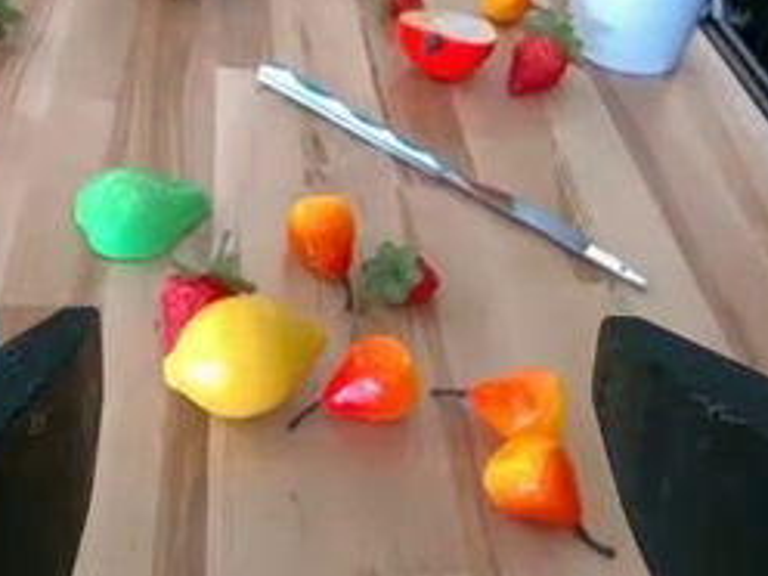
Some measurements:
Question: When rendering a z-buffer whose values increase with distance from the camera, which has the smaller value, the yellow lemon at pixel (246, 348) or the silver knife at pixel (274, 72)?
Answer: the yellow lemon

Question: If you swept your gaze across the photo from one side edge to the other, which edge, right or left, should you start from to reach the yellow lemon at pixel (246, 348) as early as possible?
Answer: left

